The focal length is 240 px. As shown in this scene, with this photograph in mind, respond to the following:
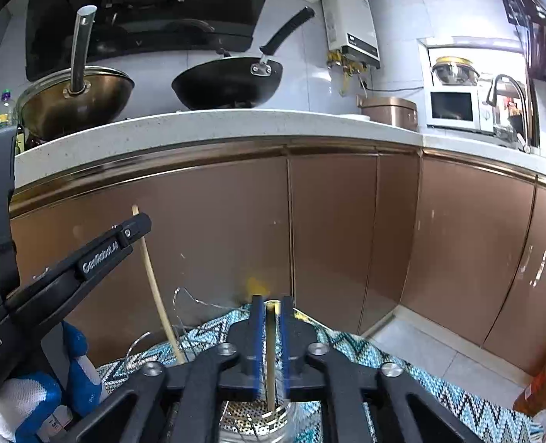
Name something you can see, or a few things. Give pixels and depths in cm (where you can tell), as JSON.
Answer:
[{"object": "perforated metal holder", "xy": [254, 428], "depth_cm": 13.0}, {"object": "zigzag-weave mat", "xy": [439, 396]}]

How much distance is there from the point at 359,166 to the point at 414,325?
0.786 m

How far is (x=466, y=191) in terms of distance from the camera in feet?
1.950

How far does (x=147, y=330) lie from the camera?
32.9 centimetres

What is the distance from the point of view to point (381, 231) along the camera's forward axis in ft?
2.152

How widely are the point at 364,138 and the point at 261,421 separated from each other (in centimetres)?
56.2

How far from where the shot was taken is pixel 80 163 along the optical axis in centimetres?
22.5

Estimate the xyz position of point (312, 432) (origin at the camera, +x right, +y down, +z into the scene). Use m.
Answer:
(0.046, 0.235, 0.186)

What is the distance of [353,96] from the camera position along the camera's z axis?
124.0cm

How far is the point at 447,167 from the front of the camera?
2.104 feet

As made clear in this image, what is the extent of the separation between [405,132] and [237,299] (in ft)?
2.164

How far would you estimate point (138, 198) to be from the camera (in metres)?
0.287

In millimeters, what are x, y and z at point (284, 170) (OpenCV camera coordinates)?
(20, -90, 412)

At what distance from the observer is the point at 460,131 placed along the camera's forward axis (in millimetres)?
922

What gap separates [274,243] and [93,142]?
13.61 inches

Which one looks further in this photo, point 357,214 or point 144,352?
point 357,214

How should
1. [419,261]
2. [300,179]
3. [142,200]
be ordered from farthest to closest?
[419,261], [300,179], [142,200]

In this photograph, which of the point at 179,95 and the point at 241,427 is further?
the point at 179,95
